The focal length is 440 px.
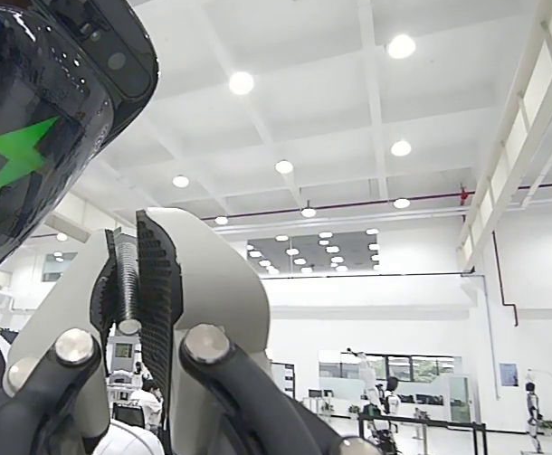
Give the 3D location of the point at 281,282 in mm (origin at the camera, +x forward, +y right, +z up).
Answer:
(7693, 32, -961)

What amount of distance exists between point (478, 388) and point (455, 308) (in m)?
1.160

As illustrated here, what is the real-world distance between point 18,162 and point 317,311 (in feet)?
24.127

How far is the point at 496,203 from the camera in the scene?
6954 mm

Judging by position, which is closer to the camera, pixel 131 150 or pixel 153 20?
pixel 153 20

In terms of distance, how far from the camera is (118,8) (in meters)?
0.240

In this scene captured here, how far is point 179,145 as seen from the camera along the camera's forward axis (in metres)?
6.653

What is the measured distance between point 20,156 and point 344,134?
667.8cm

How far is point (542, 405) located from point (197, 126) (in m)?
6.118

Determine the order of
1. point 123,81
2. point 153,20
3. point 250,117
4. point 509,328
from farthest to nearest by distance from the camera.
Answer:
point 509,328, point 250,117, point 153,20, point 123,81

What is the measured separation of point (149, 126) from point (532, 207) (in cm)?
617.0

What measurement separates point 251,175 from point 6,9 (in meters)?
7.283

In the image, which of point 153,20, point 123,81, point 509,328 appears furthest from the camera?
point 509,328

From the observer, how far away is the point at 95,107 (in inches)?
10.48

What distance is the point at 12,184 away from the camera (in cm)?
24.1

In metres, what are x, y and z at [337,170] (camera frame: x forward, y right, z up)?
(7.434, 0.916, 0.905)

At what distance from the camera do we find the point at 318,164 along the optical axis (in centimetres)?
731.6

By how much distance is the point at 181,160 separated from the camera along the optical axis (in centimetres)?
677.3

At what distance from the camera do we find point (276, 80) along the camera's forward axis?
19.342ft

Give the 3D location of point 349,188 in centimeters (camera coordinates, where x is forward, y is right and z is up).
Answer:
(773.6, 114.3, 63.5)

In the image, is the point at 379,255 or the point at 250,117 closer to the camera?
the point at 250,117

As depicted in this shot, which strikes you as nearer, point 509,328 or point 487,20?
point 487,20

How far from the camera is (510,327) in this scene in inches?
280.69
